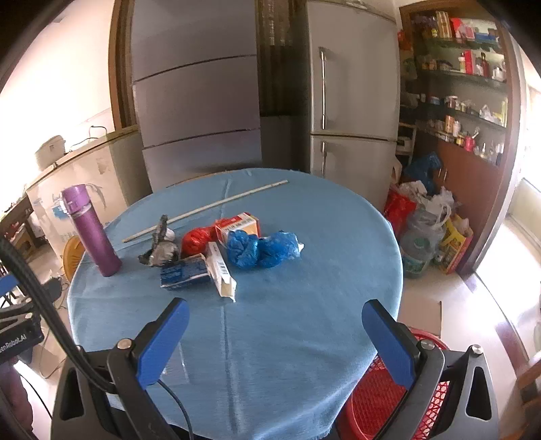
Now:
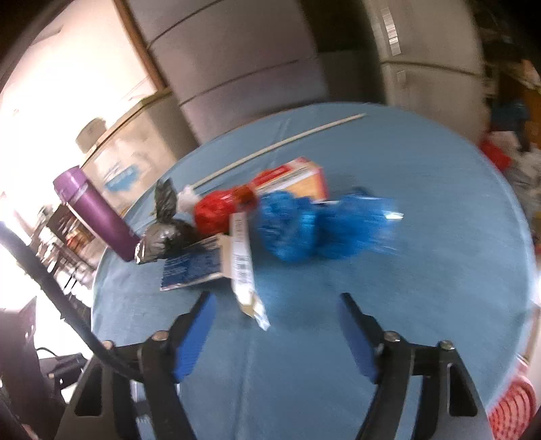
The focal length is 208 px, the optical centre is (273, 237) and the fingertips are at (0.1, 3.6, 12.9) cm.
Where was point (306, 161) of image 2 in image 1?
[248, 215]
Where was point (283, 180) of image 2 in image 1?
[238, 225]
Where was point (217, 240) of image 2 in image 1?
[200, 256]
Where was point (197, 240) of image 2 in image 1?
[182, 258]
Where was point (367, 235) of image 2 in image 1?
[286, 253]
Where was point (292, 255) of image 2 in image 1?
[247, 263]
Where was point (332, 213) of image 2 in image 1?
[267, 241]
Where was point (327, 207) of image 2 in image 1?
[264, 239]
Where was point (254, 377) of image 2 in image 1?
[233, 329]
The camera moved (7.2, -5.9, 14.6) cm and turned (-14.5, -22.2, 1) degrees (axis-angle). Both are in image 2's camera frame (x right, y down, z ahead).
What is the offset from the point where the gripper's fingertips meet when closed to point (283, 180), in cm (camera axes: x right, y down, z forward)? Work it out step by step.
Match in image 1: (238, 225)
Lens distortion: small
Without the rotation = (238, 225) rotated by (14.5, 22.2, -1) degrees = (320, 169)
Parallax in x = 320 - 283 = 37 px
Pixels from centre = 320 - 273 = 47 px
Depth = (focal length · move right - pixels from centre · move ahead) / parallax = (208 · 7.2 - 47 · 14.6) / 37 = (1497.6 - 686.2) / 37 = 811.4 / 37 = 21.9 cm
Right of the camera ≈ 1.1 cm
Down from the camera ≈ -6.2 cm
Offset = (right, down, depth) - fingertips = (1.1, -6.2, 21.9) - (0.1, 3.6, 12.9) = (1.0, -9.8, 9.0) cm
If I closed now, would that point be between the fingertips? no
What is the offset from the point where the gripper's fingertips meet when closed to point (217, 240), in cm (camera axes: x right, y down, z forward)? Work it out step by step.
Match in image 1: (200, 256)
Lens distortion: small
Without the rotation = (200, 256) rotated by (14.5, 22.2, -1) degrees = (283, 203)
Parallax in x = 283 - 217 = 66 px
Pixels from centre = 283 - 273 = 10 px
Depth = (focal length · move right - pixels from centre · move ahead) / parallax = (208 · 7.2 - 10 · 14.6) / 66 = (1497.6 - 146) / 66 = 1351.6 / 66 = 20.5 cm
Right of the camera ≈ -5.7 cm
Down from the camera ≈ 0.2 cm
Offset = (right, down, depth) - fingertips = (-5.7, 0.2, 20.5) - (0.1, 3.6, 12.9) = (-5.8, -3.4, 7.6) cm
If I closed now, would that point be between the fingertips? no
